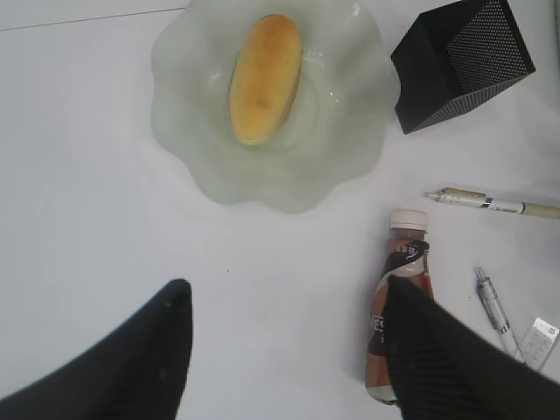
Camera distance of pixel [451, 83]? The depth is 425 mm.
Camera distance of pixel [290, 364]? The depth is 402 mm.
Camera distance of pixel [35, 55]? The depth is 421 mm.
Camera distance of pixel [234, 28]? The depth is 401 mm.
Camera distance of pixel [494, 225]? The depth is 426 mm.
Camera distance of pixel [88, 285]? The depth is 401 mm.
